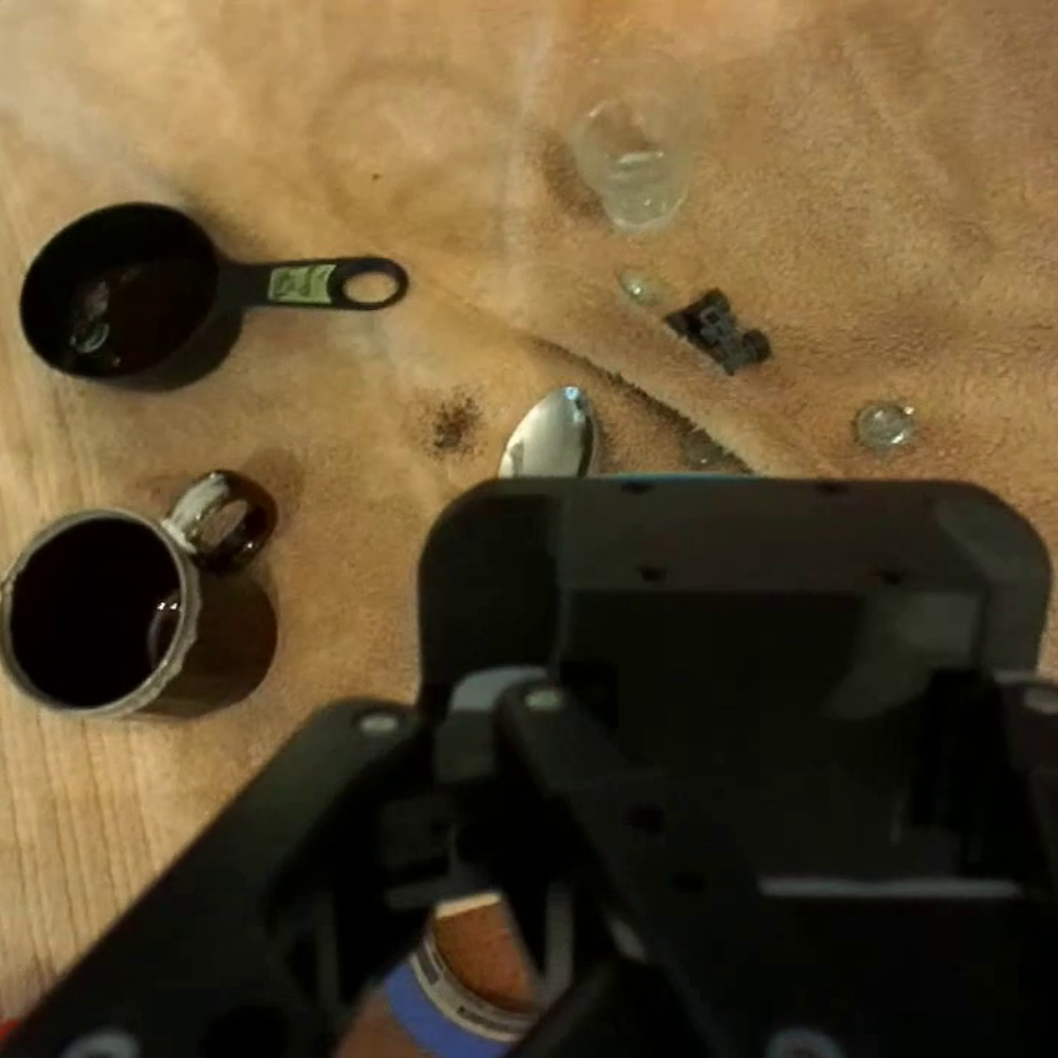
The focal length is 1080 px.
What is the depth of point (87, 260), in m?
0.483
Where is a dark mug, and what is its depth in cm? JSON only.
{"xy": [135, 622], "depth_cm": 43.0}
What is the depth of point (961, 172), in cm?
43.2
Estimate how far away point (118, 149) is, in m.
0.521
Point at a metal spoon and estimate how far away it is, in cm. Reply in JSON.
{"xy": [554, 438], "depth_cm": 43.0}
